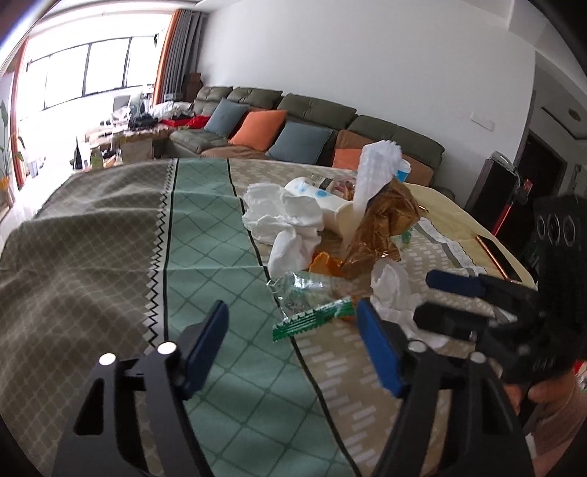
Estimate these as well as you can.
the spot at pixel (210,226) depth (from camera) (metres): 0.224
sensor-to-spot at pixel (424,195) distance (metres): 0.507
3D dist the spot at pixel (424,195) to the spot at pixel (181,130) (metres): 2.198
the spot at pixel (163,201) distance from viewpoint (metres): 0.221
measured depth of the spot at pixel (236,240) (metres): 0.216
